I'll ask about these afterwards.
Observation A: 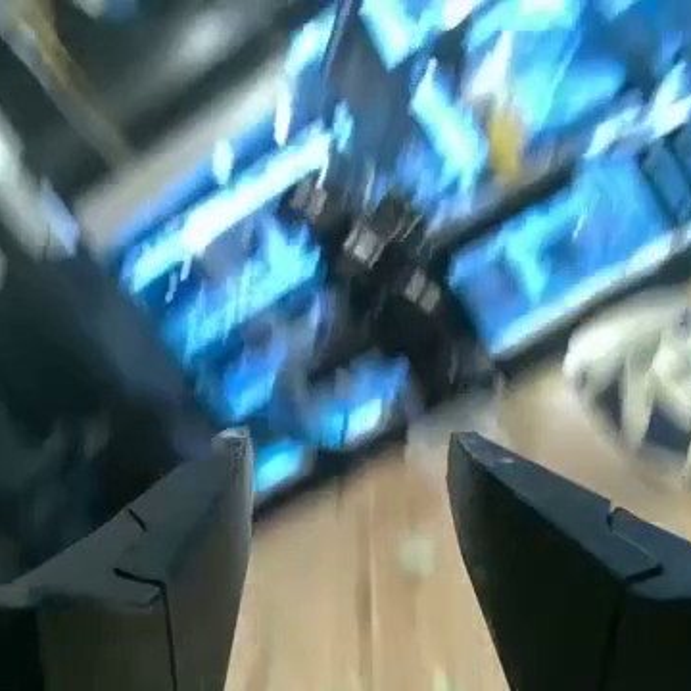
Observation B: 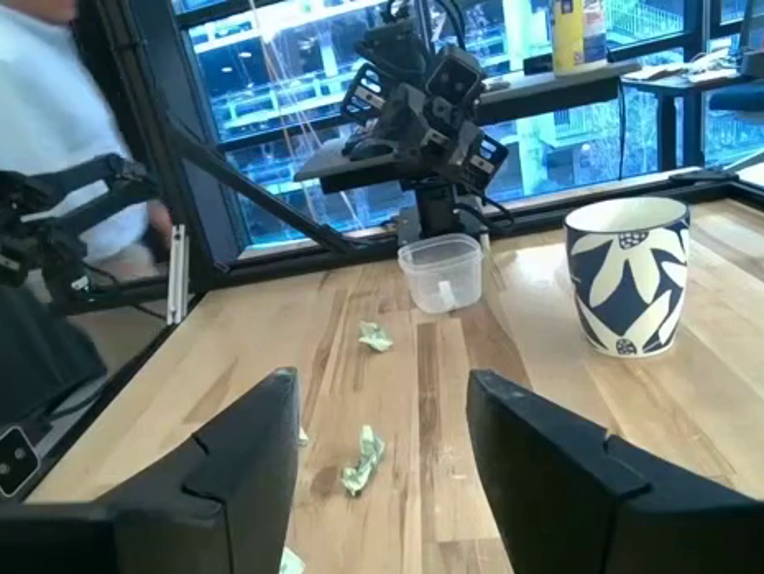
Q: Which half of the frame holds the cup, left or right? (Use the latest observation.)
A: right
